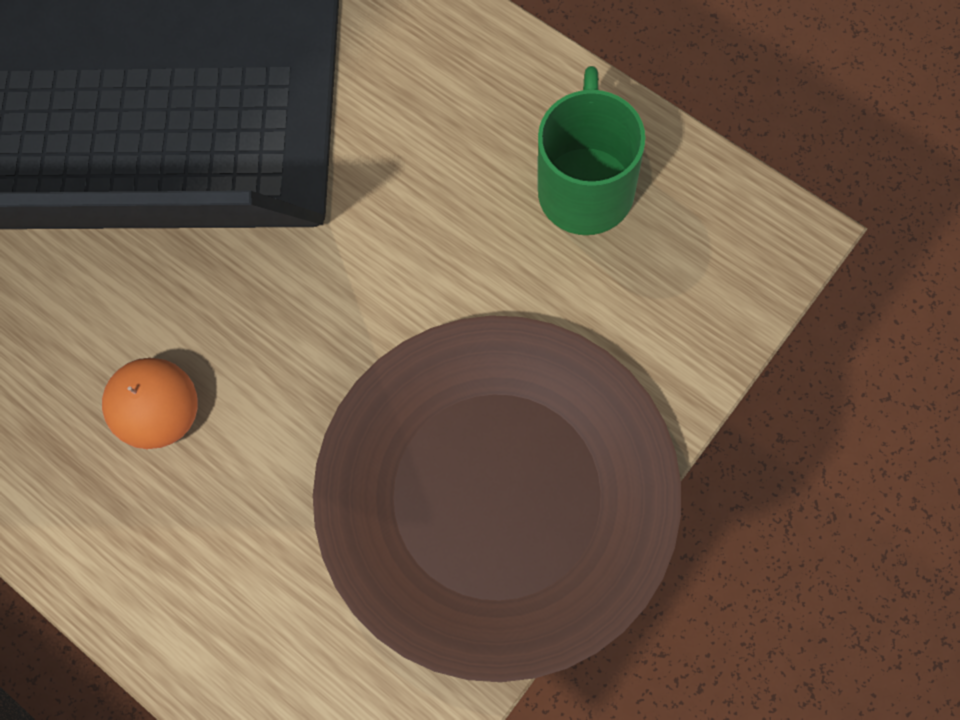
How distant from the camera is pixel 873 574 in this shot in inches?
54.40

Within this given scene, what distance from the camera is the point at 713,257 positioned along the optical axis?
2.568 ft

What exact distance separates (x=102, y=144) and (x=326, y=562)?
375mm

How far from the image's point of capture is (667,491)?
71.3 centimetres

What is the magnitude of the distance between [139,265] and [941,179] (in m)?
1.200

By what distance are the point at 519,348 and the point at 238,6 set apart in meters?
0.369

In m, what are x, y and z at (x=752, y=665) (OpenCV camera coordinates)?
(0.349, 0.391, 1.356)

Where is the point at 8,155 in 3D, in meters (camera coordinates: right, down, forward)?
(-0.367, -0.159, 0.824)

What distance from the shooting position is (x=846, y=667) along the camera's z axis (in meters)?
1.350

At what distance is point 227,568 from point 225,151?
0.317 metres

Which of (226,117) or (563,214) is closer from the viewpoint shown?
(563,214)

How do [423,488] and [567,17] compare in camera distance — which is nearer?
[423,488]

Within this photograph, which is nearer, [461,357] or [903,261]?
[461,357]

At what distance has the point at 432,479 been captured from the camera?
29.16 inches

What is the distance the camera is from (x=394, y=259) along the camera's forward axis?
795mm

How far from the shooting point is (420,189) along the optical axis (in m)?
0.811

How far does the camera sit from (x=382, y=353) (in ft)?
2.539

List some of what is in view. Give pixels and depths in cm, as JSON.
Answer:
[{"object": "plate", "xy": [497, 498], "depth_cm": 73.5}]
